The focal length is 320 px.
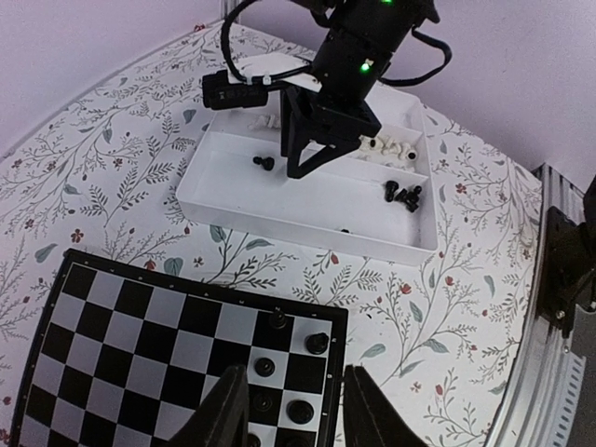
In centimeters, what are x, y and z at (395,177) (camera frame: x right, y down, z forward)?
(11.8, -4.9, 36.2)

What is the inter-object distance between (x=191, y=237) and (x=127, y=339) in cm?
12.0

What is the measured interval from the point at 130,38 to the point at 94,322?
19.40 inches

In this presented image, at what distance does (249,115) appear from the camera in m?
0.408

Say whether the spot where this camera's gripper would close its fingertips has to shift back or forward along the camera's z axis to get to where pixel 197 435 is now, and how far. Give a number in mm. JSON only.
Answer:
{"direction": "back", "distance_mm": 37}

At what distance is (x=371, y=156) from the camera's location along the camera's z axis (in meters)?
0.386

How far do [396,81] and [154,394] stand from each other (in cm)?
34.7

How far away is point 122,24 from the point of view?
427mm

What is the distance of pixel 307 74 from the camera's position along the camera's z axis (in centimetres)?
23.9

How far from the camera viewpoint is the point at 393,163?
387mm

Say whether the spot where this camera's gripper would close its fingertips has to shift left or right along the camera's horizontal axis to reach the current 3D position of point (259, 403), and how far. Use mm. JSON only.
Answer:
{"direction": "left", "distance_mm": 28}

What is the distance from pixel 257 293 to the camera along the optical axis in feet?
0.892

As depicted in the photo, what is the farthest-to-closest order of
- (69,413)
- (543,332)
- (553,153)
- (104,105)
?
(553,153), (104,105), (543,332), (69,413)

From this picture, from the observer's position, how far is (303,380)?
0.768 ft

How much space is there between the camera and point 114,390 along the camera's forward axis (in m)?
0.207

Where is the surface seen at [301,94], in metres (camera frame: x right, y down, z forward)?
(0.005, -0.105, 0.253)

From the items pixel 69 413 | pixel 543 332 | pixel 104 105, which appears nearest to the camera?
pixel 69 413

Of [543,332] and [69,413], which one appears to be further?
[543,332]

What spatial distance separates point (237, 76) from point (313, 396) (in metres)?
0.256

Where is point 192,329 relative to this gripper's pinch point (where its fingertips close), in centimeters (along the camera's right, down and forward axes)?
(-8.7, 4.0, 15.3)

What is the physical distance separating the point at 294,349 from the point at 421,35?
0.281 meters

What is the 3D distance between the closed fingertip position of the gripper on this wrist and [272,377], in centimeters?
15.9

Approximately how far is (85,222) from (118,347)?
6.09 inches

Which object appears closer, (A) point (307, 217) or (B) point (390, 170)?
(A) point (307, 217)

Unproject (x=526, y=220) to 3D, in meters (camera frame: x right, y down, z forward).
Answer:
(0.335, 0.002, 0.377)

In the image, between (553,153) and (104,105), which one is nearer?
(104,105)

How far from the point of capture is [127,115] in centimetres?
39.5
